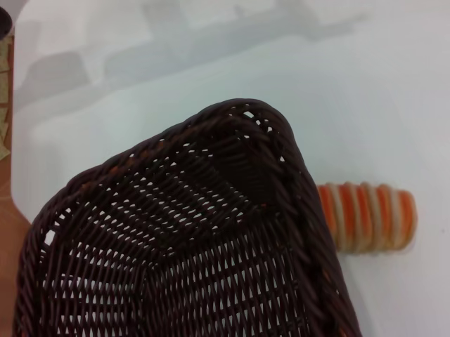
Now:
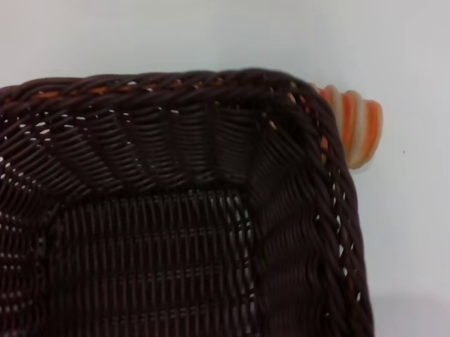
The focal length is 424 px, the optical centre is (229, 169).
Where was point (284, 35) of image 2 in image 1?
[319, 144]
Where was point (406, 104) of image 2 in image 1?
[435, 190]
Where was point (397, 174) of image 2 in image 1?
[440, 252]
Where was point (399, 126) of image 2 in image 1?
[433, 209]
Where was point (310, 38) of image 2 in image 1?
[341, 145]
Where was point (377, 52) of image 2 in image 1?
[401, 149]
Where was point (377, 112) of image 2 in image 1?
[409, 199]
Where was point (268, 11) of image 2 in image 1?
[303, 128]
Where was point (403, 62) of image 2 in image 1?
[426, 155]
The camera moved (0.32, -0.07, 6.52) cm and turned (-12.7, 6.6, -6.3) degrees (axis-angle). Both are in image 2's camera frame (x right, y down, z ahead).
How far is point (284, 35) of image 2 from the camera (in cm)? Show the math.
Same point in image 1: (319, 144)
Lens distortion: small
Without the rotation = (319, 144) rotated by (12.7, -6.6, 6.3) degrees = (279, 56)
Parallax in y = 56 − 35 = 21 px
Pixels from centre = 56 − 169 = -113 px
Depth = (focal length × move down − pixels from centre × move ahead) / parallax = (424 × (-0.07) − (-113) × 6.52) / 21 = (-29.68 − (-736.76)) / 21 = 707.08 / 21 = 33.7 cm
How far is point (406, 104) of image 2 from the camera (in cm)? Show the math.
Same point in image 1: (435, 190)
Lens distortion: small
Without the rotation = (435, 190) rotated by (12.7, -6.6, 6.3) degrees = (381, 116)
Parallax in x = 381 − 406 = -25 px
Pixels from centre = 381 − 229 = 152 px
Depth = (focal length × move right − pixels from centre × move ahead) / parallax = (424 × 0.32 − 152 × 6.52) / (-25) = (135.68 − 991.04) / (-25) = -855.36 / (-25) = 34.2 cm
